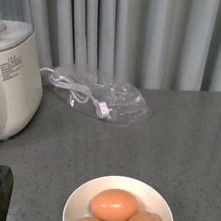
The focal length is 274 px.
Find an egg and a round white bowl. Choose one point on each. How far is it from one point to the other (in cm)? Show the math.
Egg: pixel (114, 206), depth ≈ 30.7 cm
Round white bowl: pixel (70, 208), depth ≈ 30.3 cm
Offset across the image ≈ 5.0 cm
Depth offset = 30.7 - 30.3 = 0.4 cm
Straight-line distance = √(offset across the image² + depth offset²) = √(5.0² + 0.4²) = 5.0 cm
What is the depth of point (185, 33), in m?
0.63
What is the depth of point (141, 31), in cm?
63.3
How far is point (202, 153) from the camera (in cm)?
46.1
